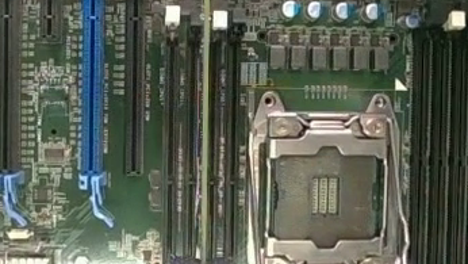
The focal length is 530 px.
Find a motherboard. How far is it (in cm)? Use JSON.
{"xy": [114, 95], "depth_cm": 26.5}
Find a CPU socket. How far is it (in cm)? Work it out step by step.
Position in the image: (326, 217)
Endpoints: (249, 194), (399, 194)
Size in pixels = 399 - 249 = 150 px
Physical size: about 7.7 cm
Depth = focal length * physical size / size in pixels = 530 * 7.7 / 150 = 27.2 cm
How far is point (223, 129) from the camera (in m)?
0.266
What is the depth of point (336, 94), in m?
0.269
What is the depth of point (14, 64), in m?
0.261
